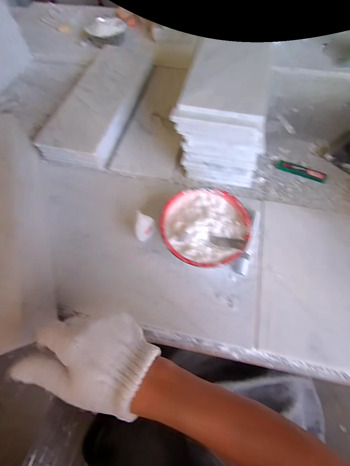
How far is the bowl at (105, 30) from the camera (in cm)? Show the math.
Edges: (83, 29), (126, 29)
Physical span across the view ≈ 15.5 cm
Span in pixels = 126 − 83 = 43 px
Focal length ≈ 210 px
Depth = focal length × physical span / span in pixels = 210 × 15.5 / 43 = 75.7 cm
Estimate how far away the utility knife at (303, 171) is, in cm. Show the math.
Edges: (274, 162), (326, 179)
Physical span across the view ≈ 13.5 cm
Span in pixels = √((326 − 274)² + (179 − 162)²) = 55 px
Depth = focal length × physical span / span in pixels = 210 × 13.5 / 55 = 51.5 cm
